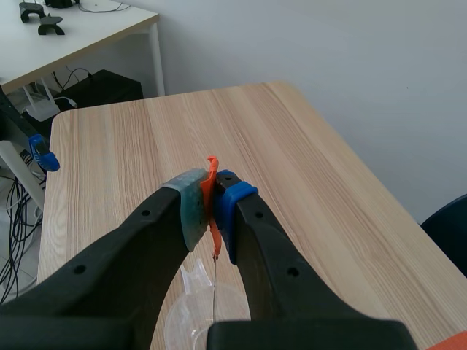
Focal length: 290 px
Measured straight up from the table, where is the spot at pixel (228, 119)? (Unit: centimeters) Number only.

0.0

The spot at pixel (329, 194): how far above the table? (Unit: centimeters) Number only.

0.0

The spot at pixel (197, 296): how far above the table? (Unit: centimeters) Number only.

8.0

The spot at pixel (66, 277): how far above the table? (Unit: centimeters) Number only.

34.4

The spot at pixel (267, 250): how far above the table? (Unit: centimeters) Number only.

34.0

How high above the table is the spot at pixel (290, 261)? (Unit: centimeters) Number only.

34.3

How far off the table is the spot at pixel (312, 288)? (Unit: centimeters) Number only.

34.6

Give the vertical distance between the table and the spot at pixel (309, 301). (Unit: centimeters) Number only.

34.7

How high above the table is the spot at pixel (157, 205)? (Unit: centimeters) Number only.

32.9

